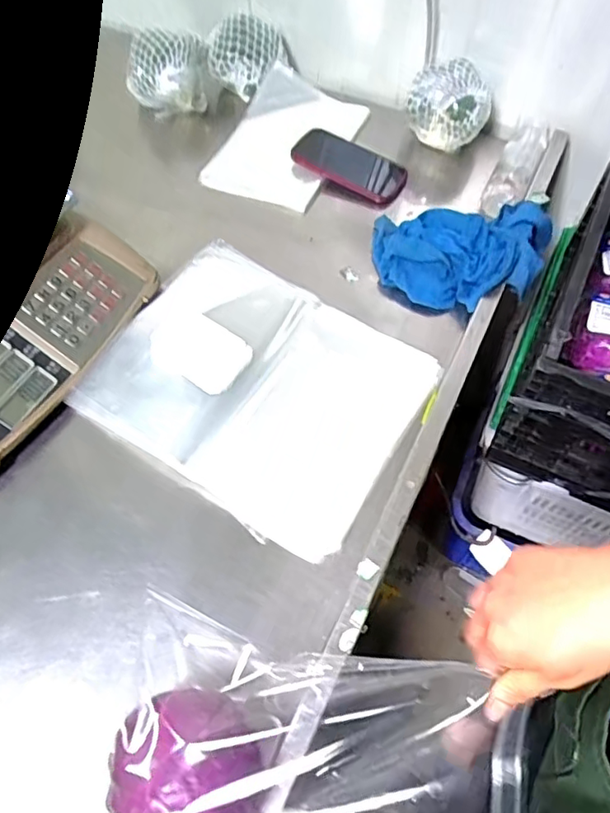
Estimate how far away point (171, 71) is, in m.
0.819
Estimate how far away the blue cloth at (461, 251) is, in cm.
73.3
